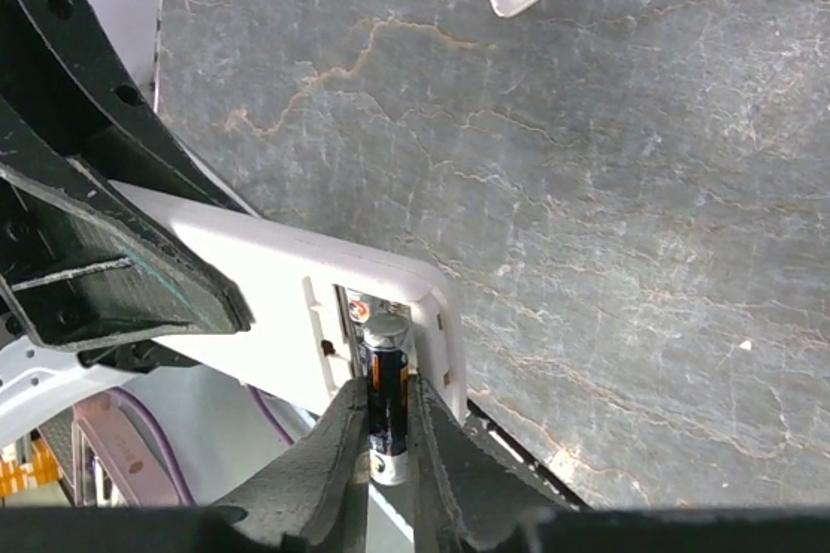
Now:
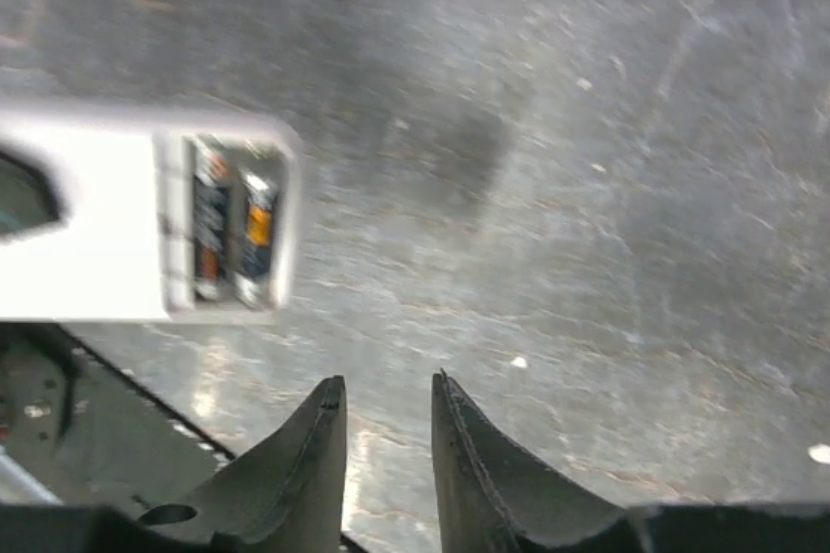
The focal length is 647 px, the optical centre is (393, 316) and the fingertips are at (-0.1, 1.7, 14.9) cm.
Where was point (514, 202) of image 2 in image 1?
[754, 206]
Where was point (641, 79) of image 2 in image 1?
out of view
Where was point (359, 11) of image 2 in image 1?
[632, 48]
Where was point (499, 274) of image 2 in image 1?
[734, 267]
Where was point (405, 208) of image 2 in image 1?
[655, 208]
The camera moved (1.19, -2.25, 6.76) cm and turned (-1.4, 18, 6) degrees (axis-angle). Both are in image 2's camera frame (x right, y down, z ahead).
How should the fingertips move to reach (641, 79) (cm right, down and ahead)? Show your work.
Match in image 1: out of view, so can't triangulate
Estimated depth ≈ 19.1 cm
Right of the camera = (x − centre x) × depth ÷ focal length = (641 − 393) × 19.1 ÷ 647 = 7.3 cm
Down from the camera = (y − centre y) × depth ÷ focal length = (79 − 316) × 19.1 ÷ 647 = -7.0 cm
From the fingertips = (right, down, depth) − fingertips = (7.3, -7.0, 19.1) − (-0.1, 1.7, 14.9) = (7.4, -8.7, 4.2) cm
Between the fingers? no
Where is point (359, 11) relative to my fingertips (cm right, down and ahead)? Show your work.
Match in image 1: (632, 48)
Lens distortion: small, but the shift is too small to rely on once the turn is undone
Estimated depth ≈ 22.4 cm
Right of the camera = (x − centre x) × depth ÷ focal length = (359 − 393) × 22.4 ÷ 647 = -1.2 cm
Down from the camera = (y − centre y) × depth ÷ focal length = (11 − 316) × 22.4 ÷ 647 = -10.6 cm
From the fingertips = (right, down, depth) − fingertips = (-1.2, -10.6, 22.4) − (-0.1, 1.7, 14.9) = (-1.1, -12.3, 7.5) cm
Between the fingers? no
